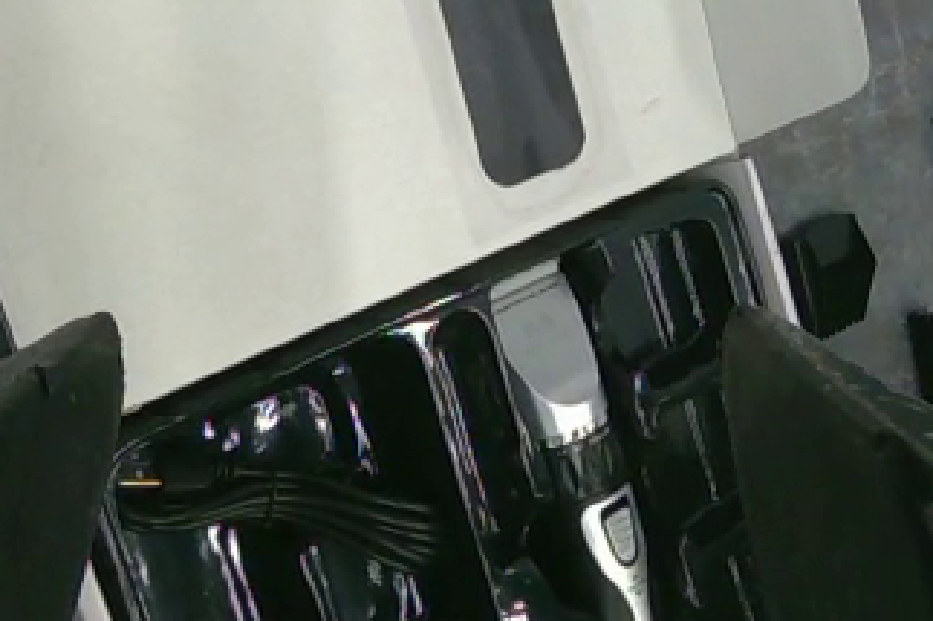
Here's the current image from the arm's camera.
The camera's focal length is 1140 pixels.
**Question:** is the silver-and-black clipper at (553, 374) more right than the gripper fingers
**Answer:** yes

**Question:** Tool tip moves 2 inches along its heading. Still short of the silver-and-black clipper afterwards?
**Answer:** yes

